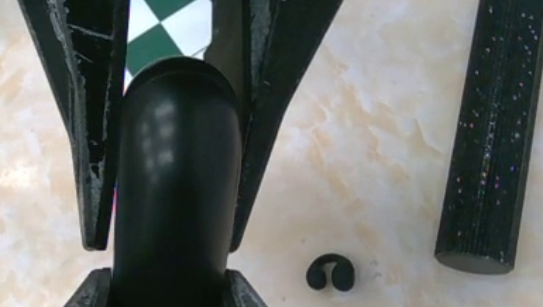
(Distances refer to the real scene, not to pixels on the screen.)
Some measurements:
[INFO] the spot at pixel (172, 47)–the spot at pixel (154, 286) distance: 32.0 centimetres
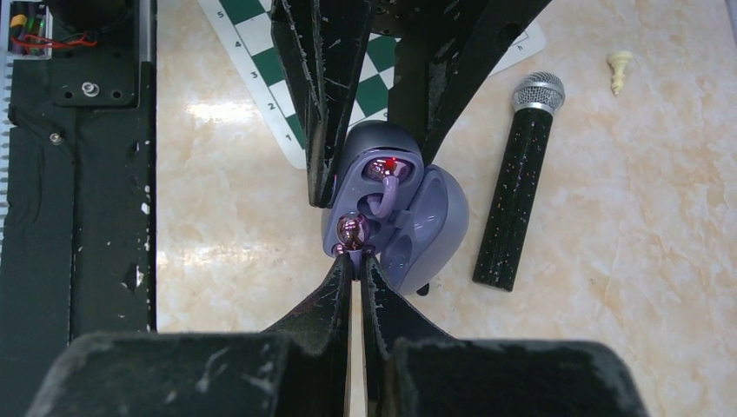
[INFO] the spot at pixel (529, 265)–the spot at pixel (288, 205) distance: 25.7 centimetres
